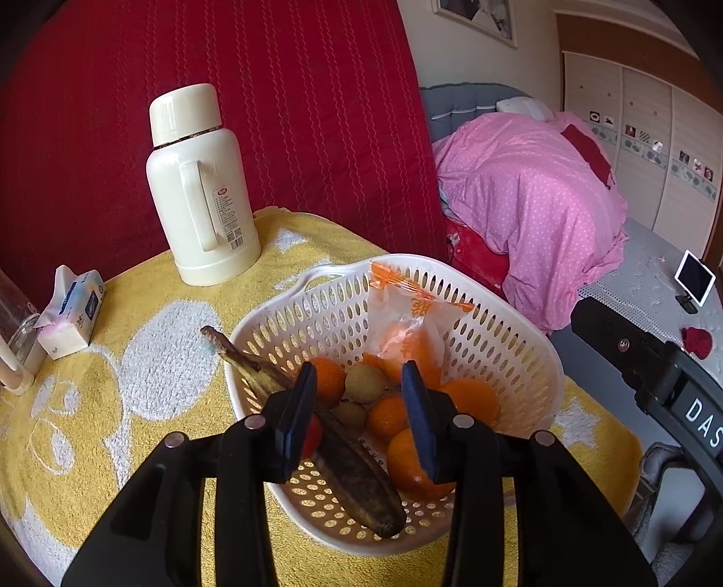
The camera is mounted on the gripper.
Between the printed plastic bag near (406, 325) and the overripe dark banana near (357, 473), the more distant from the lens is the printed plastic bag.
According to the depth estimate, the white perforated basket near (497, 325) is 168mm from the camera.
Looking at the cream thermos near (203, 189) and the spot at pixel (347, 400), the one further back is the cream thermos near (203, 189).
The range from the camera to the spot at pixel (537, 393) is 129mm.
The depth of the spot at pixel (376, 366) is 178mm.
